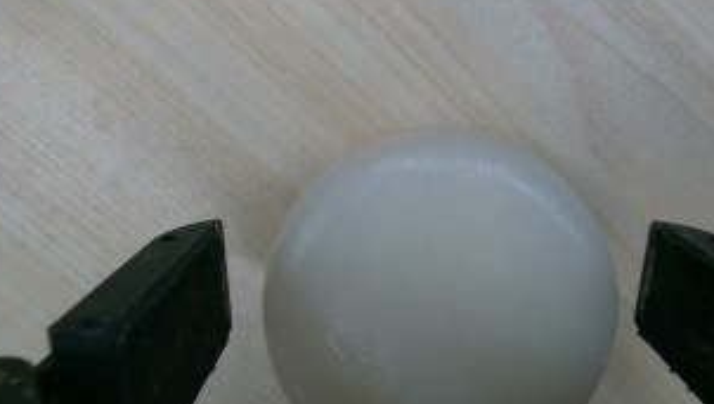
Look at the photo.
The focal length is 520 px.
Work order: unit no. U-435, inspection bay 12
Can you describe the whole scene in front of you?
A smooth, rounded, off-white object sits between the two dark jaws of my gripper. Beneath it is a pale surface with a wood-grain pattern running diagonally. Nothing else is in view.
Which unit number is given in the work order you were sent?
The unit number is U-435.
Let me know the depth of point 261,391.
13.1 centimeters.
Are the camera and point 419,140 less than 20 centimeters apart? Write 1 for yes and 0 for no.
1
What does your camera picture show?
It shows a smooth, rounded, whitish object on a light wood-grain surface, with a dark gripper jaw on either side of it.
